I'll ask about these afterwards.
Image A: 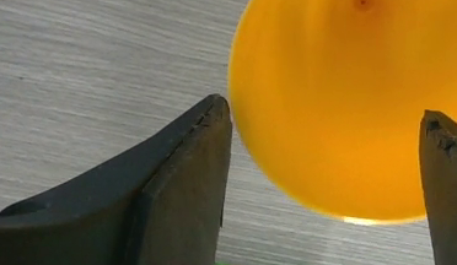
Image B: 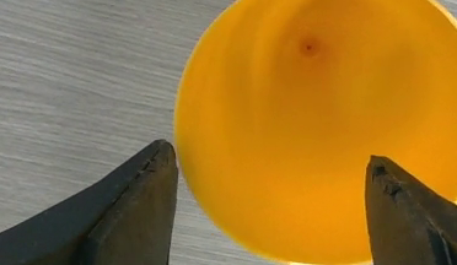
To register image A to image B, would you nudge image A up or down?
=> down
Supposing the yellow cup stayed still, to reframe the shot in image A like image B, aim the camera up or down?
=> up
